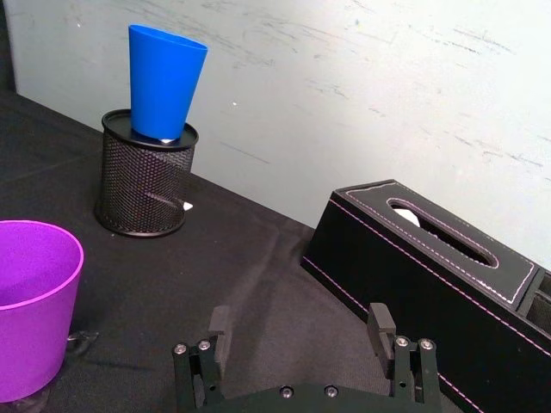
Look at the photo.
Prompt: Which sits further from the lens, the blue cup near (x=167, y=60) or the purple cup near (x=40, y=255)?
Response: The blue cup

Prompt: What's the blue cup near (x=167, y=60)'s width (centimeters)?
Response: 5.1 centimetres

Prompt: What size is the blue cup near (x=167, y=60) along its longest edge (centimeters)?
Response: 9.2 centimetres

